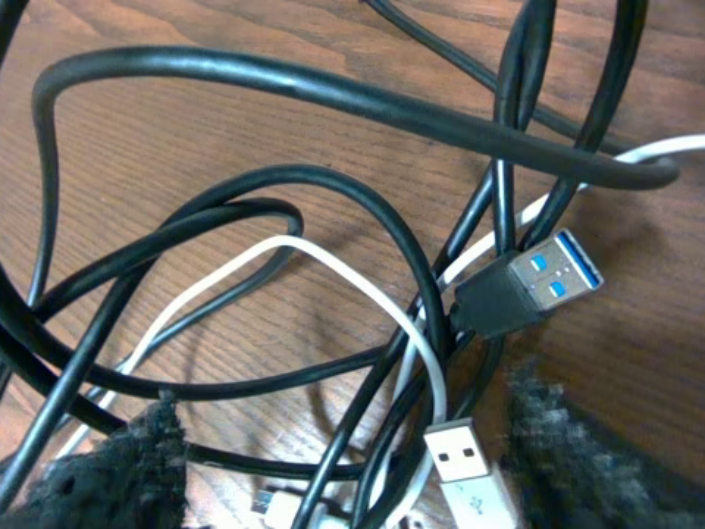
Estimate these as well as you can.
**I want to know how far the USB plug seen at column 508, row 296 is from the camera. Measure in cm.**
10 centimeters.

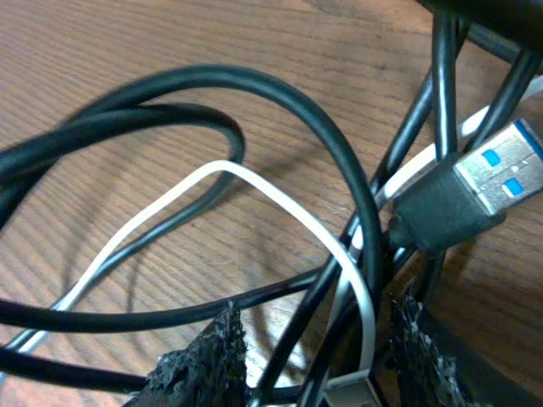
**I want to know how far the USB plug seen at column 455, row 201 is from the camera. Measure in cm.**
8 centimeters.

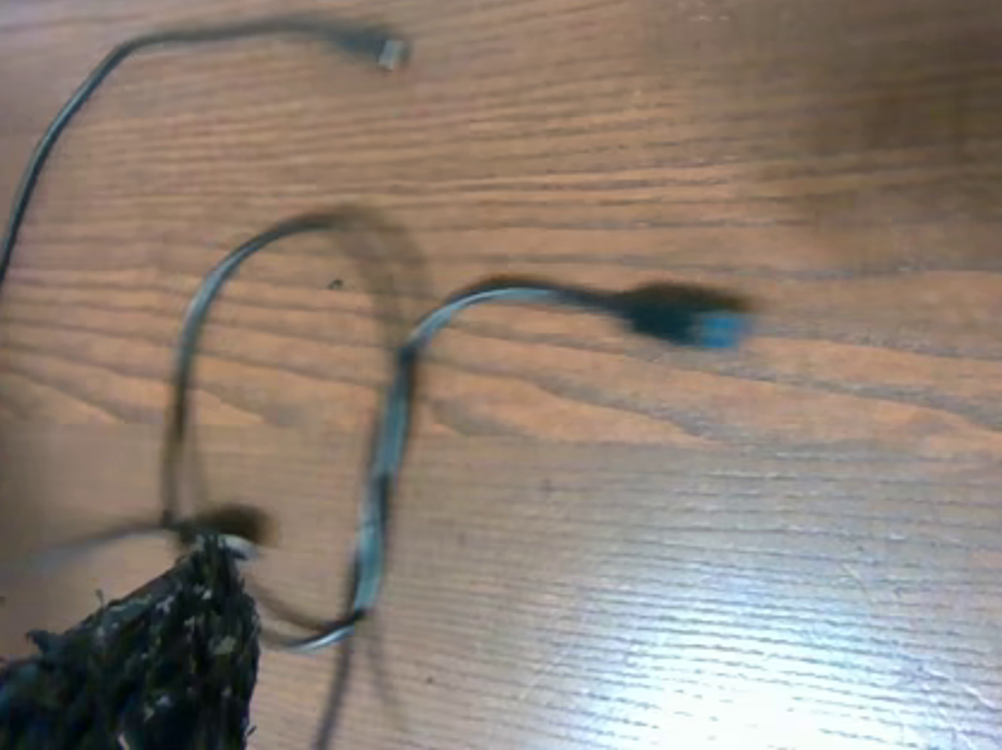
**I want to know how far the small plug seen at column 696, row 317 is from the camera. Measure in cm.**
25 centimeters.

